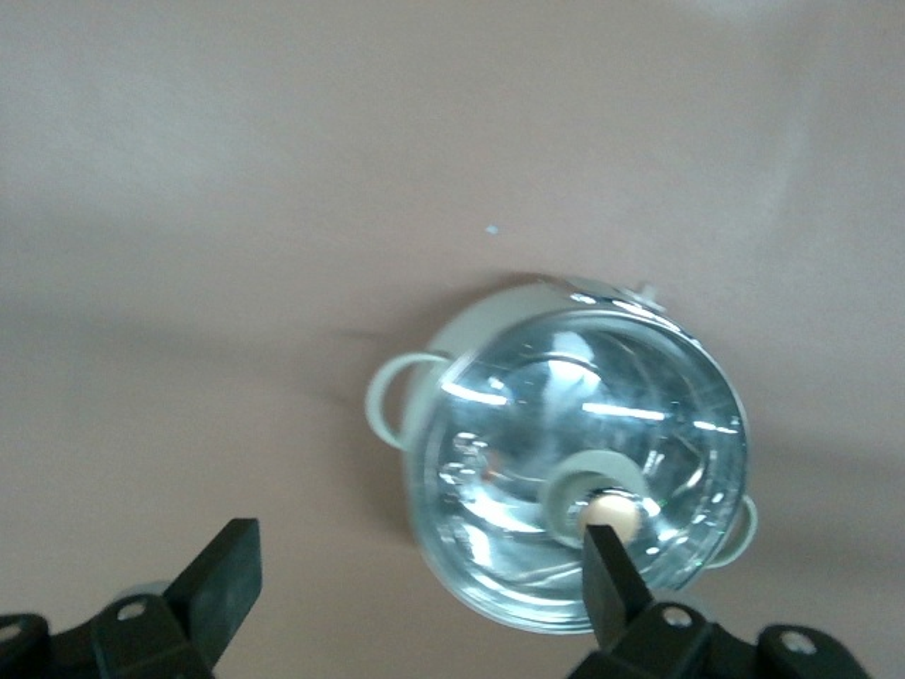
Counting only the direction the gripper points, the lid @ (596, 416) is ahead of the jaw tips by 276 millimetres.
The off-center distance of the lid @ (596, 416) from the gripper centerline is 122 millimetres to the right.
